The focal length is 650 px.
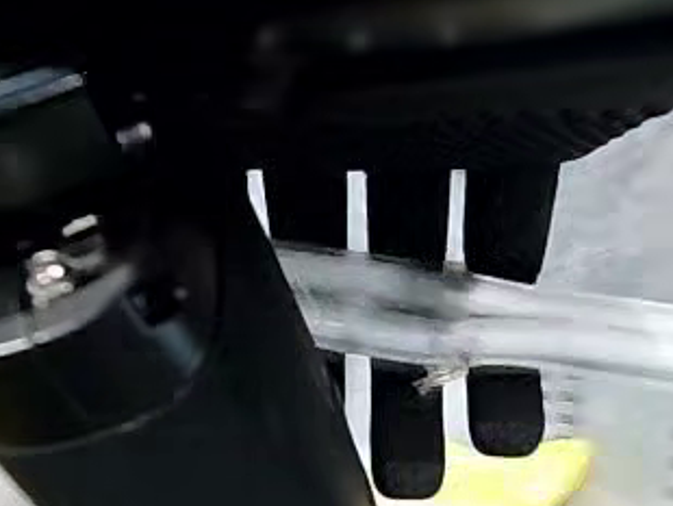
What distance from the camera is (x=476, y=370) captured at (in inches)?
4.58

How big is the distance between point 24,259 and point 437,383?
74 mm

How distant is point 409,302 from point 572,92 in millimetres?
51

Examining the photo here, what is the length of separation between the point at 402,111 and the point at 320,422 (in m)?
0.034

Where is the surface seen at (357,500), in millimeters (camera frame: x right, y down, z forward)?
(2, 31, 78)

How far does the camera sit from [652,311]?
103 mm

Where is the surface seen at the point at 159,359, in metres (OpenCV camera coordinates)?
(-0.016, 0.009, 0.058)

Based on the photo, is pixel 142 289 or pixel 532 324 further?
pixel 532 324

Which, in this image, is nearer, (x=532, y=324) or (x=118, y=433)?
(x=118, y=433)

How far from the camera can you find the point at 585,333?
101 millimetres

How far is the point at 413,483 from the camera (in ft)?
0.405

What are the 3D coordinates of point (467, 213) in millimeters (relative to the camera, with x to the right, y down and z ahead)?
(22, -6, 112)

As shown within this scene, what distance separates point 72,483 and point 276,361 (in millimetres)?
23

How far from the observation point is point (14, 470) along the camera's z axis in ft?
0.205

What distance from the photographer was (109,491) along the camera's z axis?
0.063 m

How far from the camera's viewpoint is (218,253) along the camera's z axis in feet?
0.206

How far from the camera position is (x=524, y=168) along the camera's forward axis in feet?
0.326

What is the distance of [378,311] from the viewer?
10.2 centimetres

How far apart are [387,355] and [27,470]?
0.058 metres

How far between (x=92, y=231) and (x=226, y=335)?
0.015m
